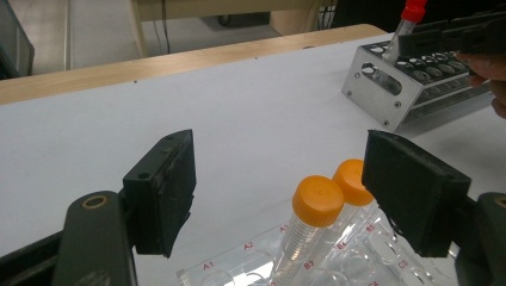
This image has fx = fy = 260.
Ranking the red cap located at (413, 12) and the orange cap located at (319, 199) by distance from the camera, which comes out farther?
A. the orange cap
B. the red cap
B.
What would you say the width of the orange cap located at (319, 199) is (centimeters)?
2.0 cm
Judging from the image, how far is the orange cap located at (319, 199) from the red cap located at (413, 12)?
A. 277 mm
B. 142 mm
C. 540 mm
A.
